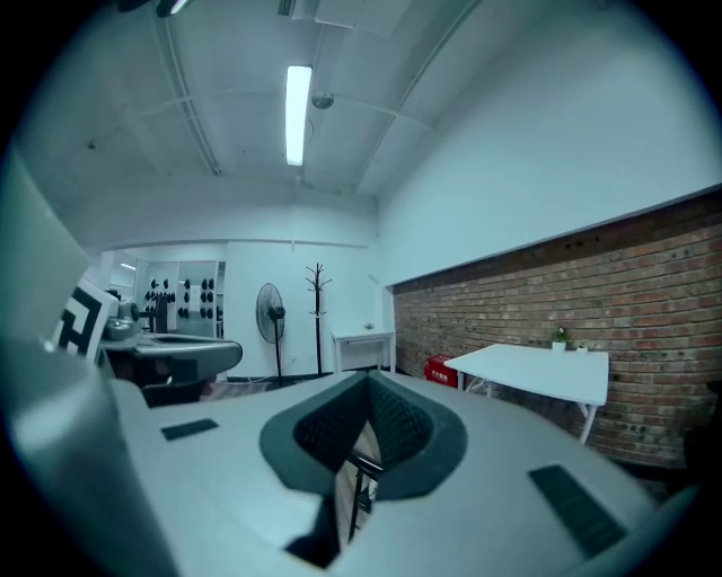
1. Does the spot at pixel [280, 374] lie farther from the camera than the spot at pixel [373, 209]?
no
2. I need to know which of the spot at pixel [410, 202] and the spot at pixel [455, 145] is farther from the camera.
the spot at pixel [410, 202]
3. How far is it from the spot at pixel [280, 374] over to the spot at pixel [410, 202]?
2.89 metres
